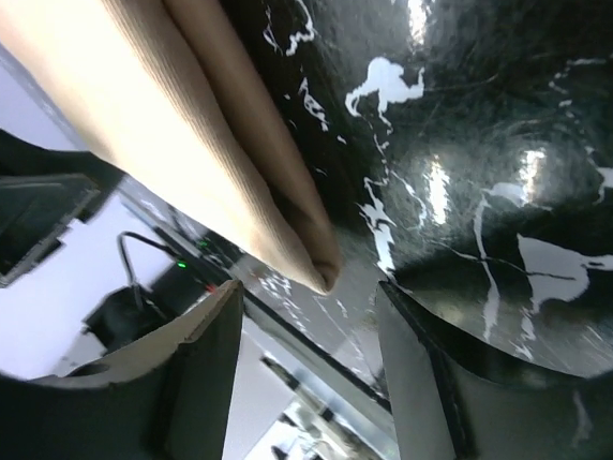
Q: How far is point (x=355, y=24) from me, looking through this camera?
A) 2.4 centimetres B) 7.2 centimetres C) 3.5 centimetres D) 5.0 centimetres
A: B
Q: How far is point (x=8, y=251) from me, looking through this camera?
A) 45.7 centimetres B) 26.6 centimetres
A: B
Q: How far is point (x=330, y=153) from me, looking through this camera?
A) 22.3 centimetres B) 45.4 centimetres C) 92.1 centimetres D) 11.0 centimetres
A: D
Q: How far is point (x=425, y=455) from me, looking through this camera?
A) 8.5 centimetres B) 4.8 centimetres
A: A
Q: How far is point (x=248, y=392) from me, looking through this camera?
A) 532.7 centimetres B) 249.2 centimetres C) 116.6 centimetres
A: B
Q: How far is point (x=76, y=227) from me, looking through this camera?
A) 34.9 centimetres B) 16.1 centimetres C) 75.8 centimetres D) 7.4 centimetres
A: C
